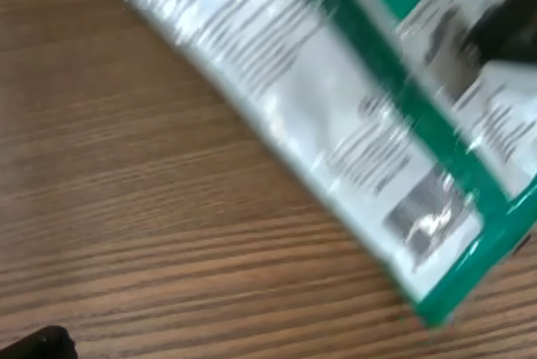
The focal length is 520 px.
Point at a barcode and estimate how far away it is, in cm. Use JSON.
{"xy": [431, 211], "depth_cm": 25.0}
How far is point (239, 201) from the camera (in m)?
0.254
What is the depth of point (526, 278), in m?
0.273
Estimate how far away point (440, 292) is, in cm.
25.3
